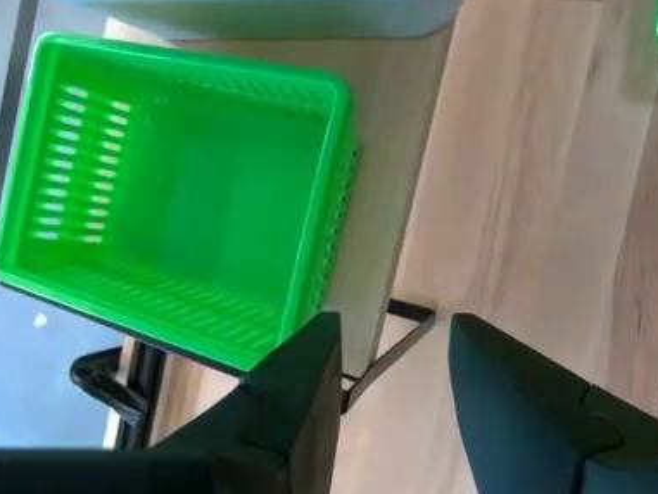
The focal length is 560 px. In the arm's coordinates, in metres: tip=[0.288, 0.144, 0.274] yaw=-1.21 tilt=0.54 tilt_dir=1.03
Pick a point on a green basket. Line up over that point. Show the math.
Green basket: at (183, 175)
Where the gripper would land: (520, 298)
Offset right in the picture ≈ -0.155 m
Offset up in the picture ≈ 0.067 m
Picture right, in the arm's axes = (cos(yaw), sin(yaw)) = (cos(-1.21), sin(-1.21)) = (0.353, -0.936)
Picture up, in the arm's axes = (-sin(yaw), cos(yaw)) = (0.936, 0.353)
Move = offset right · picture right + offset up · picture up = -0.155 · (0.353, -0.936) + 0.067 · (0.936, 0.353) = (0.008, 0.169) m
Goal = tip + move = (0.288, 0.144) + (0.008, 0.169) = (0.296, 0.313) m
Length of the move = √(0.008² + 0.169²) = 0.169 m
Lined up to begin with (within 0.02 m)? 0.169 ≥ 0.02, so no
